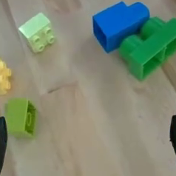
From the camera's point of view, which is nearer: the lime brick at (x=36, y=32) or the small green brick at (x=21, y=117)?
small green brick
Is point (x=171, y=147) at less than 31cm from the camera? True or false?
true
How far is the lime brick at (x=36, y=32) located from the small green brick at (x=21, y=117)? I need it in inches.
3.7
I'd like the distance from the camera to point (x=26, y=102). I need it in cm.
22.4
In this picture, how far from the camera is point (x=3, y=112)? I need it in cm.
25.5
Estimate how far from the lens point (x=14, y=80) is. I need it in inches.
10.6
